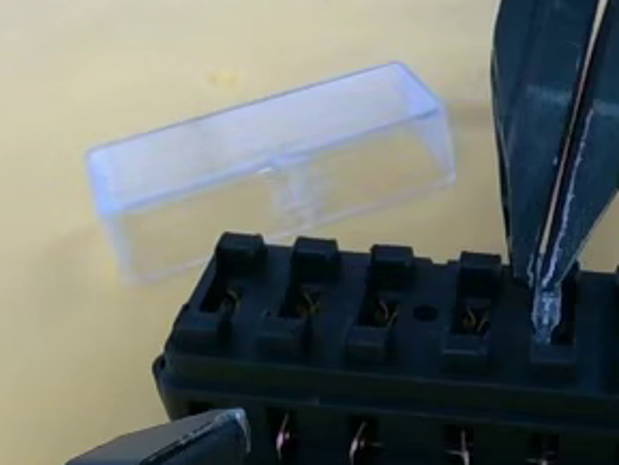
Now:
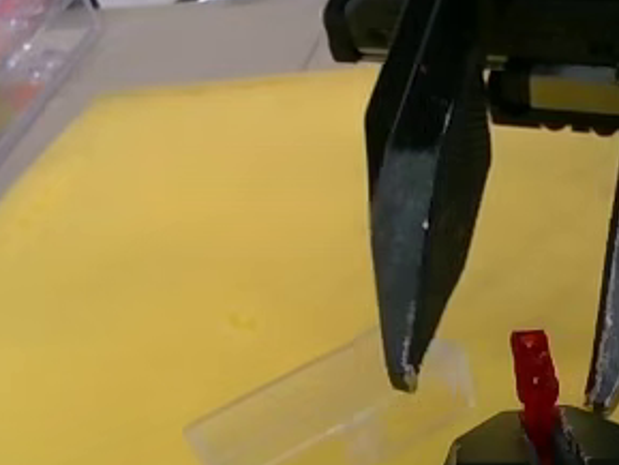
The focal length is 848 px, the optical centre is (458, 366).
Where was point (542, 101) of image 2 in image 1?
moved
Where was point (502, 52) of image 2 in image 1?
moved
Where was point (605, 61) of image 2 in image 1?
moved
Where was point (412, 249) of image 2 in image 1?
moved
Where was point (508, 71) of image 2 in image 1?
moved
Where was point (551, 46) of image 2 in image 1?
moved
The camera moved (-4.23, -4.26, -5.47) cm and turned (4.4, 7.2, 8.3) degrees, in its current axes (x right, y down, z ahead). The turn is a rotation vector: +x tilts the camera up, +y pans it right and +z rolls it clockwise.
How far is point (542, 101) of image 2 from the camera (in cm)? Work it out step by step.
In image 1: it moved, so can't triangulate
Estimated depth ≈ 15.6 cm
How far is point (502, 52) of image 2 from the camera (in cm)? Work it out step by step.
In image 1: it moved, so can't triangulate
Estimated depth ≈ 14.8 cm
